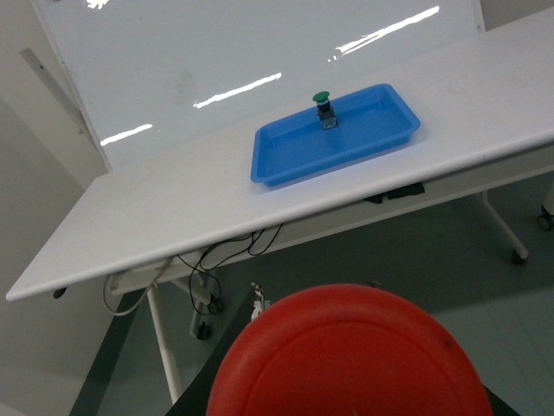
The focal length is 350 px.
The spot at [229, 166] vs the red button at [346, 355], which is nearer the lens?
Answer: The red button at [346, 355]
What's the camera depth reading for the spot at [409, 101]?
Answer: 74.5 cm
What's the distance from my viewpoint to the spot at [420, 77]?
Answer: 81.3 cm
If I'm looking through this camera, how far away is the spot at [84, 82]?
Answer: 104.5 cm
